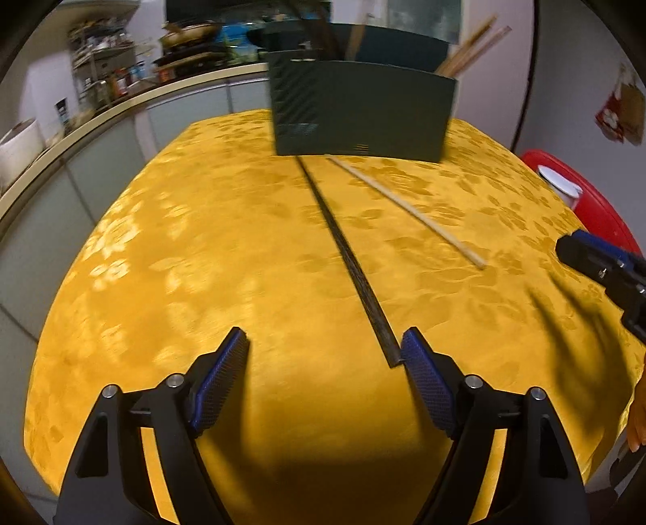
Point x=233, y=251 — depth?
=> That's 16.6 centimeters.
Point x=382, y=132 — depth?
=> That's 24.5 centimeters.
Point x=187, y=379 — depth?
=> That's 7.2 centimeters.
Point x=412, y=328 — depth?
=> That's 11.1 centimeters.
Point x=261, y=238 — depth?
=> That's 17.5 centimeters.
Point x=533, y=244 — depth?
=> That's 17.5 centimeters.
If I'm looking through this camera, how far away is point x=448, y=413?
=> The camera is 6.3 centimeters from point x=448, y=413.
